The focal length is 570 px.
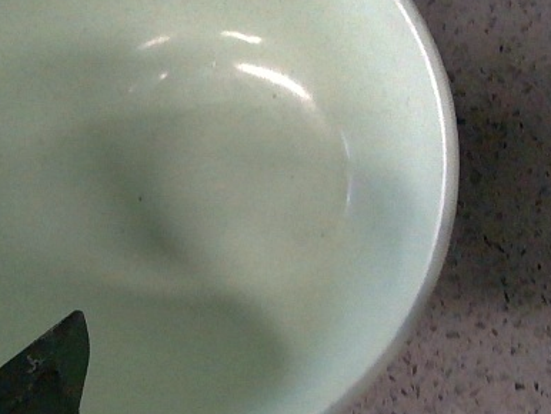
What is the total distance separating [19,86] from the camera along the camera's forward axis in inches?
6.12

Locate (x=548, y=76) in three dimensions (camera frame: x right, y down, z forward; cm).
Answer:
(7.7, -3.7, 16.0)

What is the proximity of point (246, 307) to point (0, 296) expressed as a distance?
0.230 feet

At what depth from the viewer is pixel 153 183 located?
0.608ft

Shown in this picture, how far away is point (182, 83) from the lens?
0.581ft

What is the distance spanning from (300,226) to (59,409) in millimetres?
99

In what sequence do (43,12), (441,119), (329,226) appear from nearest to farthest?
(441,119), (43,12), (329,226)

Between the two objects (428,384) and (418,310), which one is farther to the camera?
(428,384)

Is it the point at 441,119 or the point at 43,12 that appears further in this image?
the point at 43,12

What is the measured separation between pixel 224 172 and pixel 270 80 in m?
0.032

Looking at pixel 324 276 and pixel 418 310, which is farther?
pixel 324 276

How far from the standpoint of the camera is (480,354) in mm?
161

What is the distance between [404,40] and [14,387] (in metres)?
0.091

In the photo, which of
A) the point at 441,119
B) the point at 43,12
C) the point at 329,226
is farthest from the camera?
the point at 329,226

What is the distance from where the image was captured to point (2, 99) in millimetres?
153

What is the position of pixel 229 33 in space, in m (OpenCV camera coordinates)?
(-0.014, -0.051, 0.165)

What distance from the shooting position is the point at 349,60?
14.4 cm

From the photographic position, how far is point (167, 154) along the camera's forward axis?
0.184 metres

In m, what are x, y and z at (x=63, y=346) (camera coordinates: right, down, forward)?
(-0.033, 0.022, 0.087)

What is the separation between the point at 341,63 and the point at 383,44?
0.089ft

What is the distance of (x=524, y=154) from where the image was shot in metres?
0.161

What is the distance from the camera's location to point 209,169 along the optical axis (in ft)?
0.594

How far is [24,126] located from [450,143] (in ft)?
0.391
